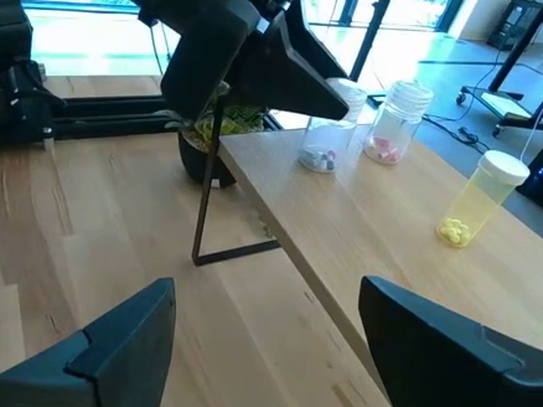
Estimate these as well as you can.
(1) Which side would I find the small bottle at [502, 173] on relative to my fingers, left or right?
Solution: right
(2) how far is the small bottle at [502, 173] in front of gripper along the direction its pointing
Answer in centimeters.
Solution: 12.8 centimeters
